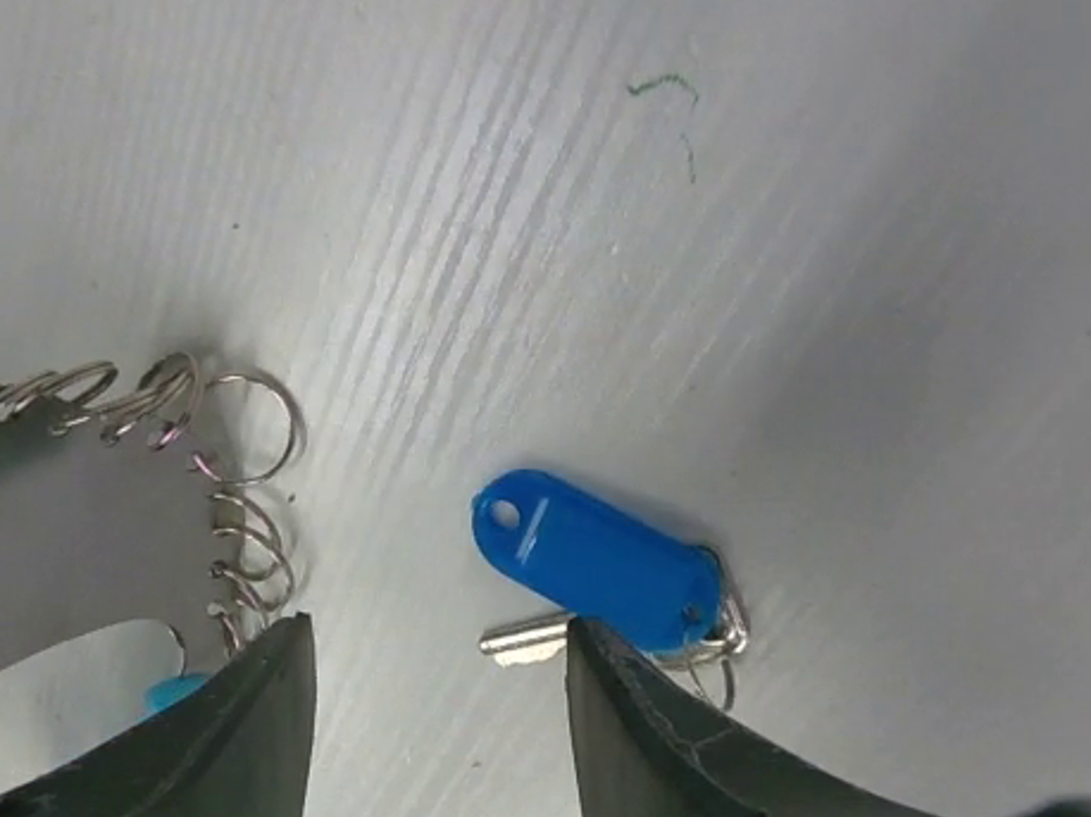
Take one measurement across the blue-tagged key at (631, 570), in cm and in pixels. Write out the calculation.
Actual size ≈ 4.3 cm
Edge pixels: (492, 565), (727, 575)
Apparent size = √((727 − 492)² + (575 − 565)²) = 235 px
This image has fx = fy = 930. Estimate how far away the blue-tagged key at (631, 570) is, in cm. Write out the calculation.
Distance from the camera = focal length × actual size ÷ apparent size = 930 × 4.3 ÷ 235 = 17.0 cm
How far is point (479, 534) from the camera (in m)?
0.177
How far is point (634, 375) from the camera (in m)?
0.161
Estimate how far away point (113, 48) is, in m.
0.174
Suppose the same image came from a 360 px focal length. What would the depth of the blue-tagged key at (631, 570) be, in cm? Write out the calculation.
Distance from the camera = focal length × actual size ÷ apparent size = 360 × 4.3 ÷ 235 = 6.6 cm
